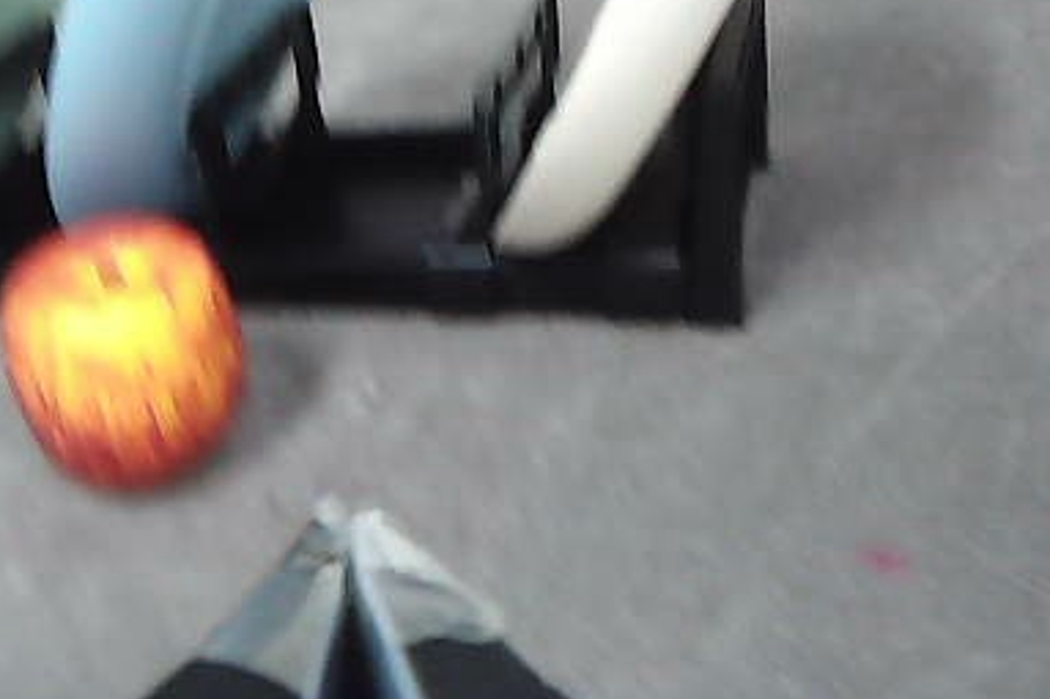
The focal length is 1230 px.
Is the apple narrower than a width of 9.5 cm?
yes
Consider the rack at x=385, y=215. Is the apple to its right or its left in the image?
left
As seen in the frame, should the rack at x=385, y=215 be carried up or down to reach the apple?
down
